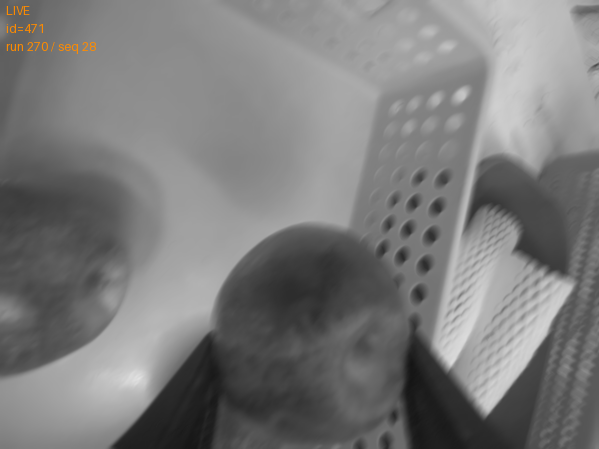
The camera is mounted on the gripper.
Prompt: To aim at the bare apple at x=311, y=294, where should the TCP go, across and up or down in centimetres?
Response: Left by 0 centimetres, up by 3 centimetres.

